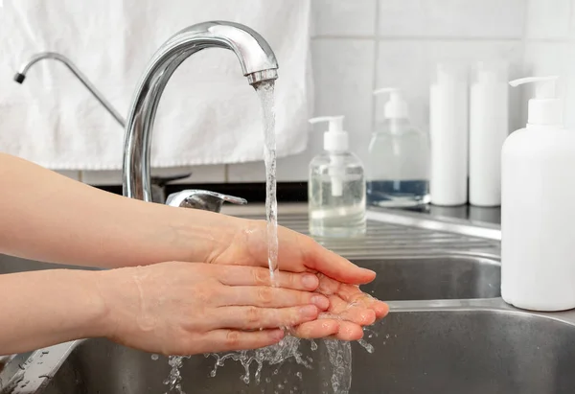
how big is the clear soap dispenser bottle located at [336, 186] lengthwise
Answer in metres. Answer in JSON.
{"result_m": 0.16}
The pump nozzle located at [334, 147] or the white plastic bottle located at [487, 132]: which one's larger? Answer in JSON.
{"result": "white plastic bottle"}
Is the white plastic bottle located at [487, 132]'s width under 0.08 m? Answer in JSON.
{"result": true}
Width of the clear soap dispenser bottle located at [336, 186] please. Answer in metres. Answer in JSON.
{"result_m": 0.07}
